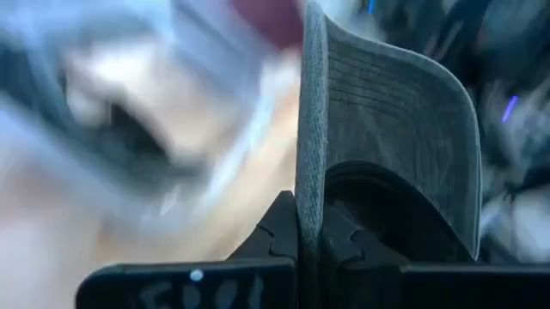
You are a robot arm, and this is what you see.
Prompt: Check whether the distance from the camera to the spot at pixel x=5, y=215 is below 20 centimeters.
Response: Nope.

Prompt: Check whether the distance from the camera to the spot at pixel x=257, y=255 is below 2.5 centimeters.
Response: Nope.

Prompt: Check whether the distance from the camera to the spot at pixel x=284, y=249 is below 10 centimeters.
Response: Yep.

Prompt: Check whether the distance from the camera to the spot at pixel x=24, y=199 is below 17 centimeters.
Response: Nope.

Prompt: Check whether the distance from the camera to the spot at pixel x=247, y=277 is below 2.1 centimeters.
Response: Nope.

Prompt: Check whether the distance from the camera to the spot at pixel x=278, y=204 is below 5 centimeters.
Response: Nope.

